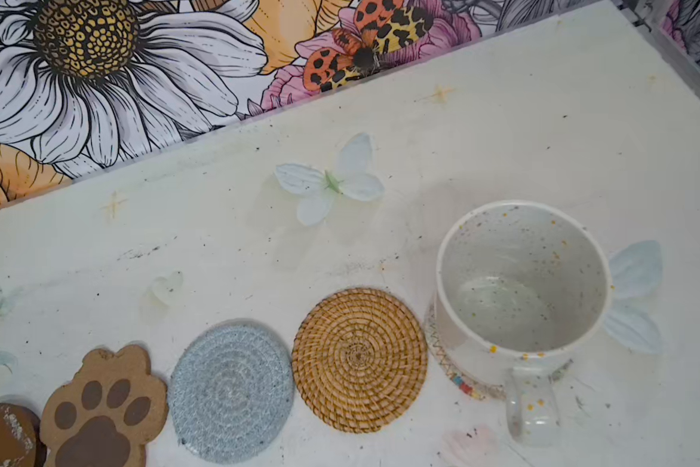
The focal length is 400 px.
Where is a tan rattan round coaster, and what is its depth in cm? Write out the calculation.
Location: (359, 345)
Edge pixels: (314, 412), (405, 305)
Apparent span = √((405 − 314)² + (412 − 305)²) = 140 px
Real span ≈ 10.5 cm
Depth = focal length × real span / apparent span = 400 × 10.5 / 140 = 30.0 cm
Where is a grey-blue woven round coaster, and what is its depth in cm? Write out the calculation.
Location: (231, 381)
Edge pixels: (168, 402), (293, 384)
Apparent span = √((293 − 168)² + (402 − 384)²) = 126 px
Real span ≈ 10.6 cm
Depth = focal length × real span / apparent span = 400 × 10.6 / 126 = 33.7 cm
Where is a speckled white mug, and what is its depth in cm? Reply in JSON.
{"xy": [522, 263], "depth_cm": 28.4}
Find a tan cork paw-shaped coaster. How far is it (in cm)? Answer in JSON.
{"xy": [104, 413], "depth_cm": 33.7}
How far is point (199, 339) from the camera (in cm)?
35.0
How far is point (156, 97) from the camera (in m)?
0.458
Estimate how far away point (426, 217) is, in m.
0.362
